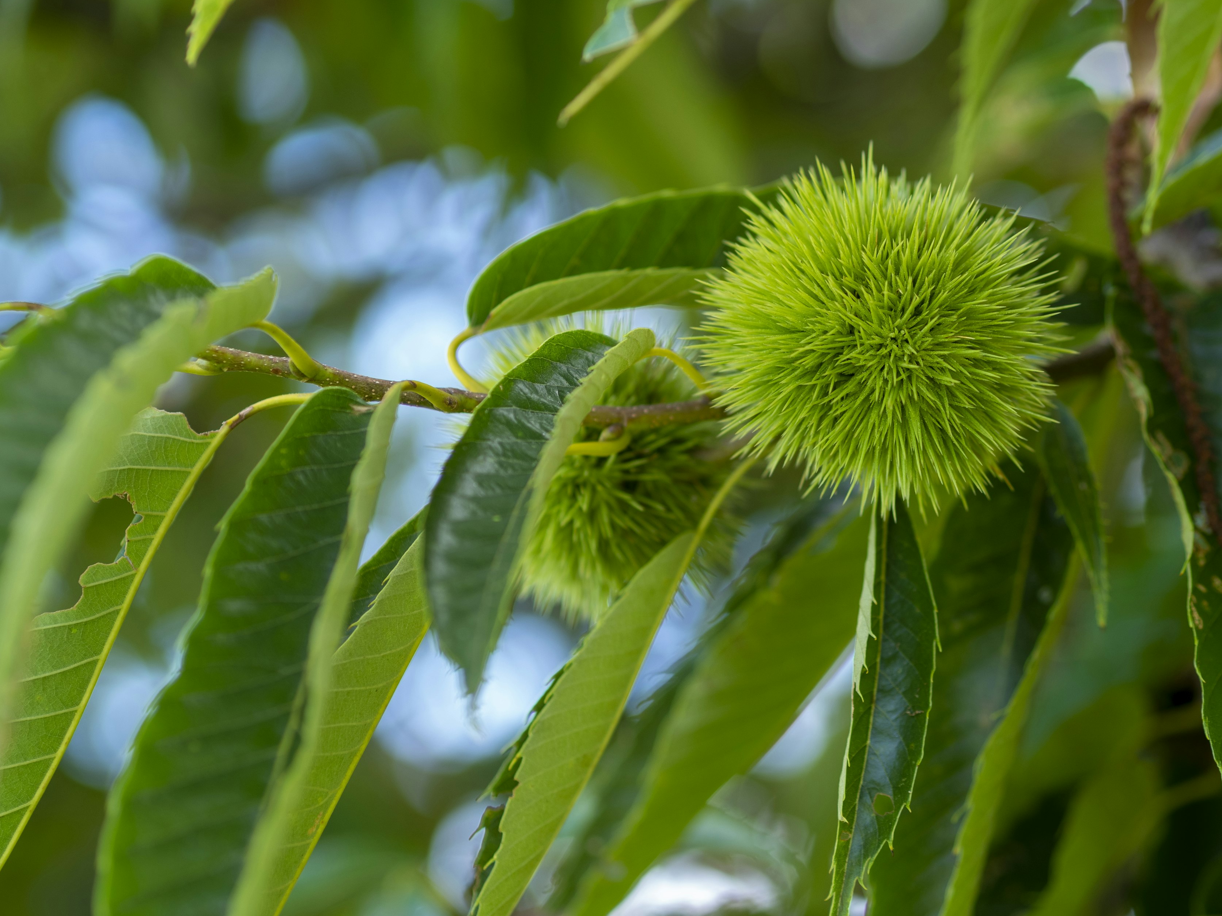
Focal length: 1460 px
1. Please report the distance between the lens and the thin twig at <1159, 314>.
27.9 cm
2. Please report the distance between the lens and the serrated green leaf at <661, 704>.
33.4 cm
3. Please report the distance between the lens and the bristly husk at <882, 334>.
25.3 cm
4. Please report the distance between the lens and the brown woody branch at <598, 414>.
25.3 cm
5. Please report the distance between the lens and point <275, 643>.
19.5 cm
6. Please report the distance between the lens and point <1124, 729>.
41.3 cm
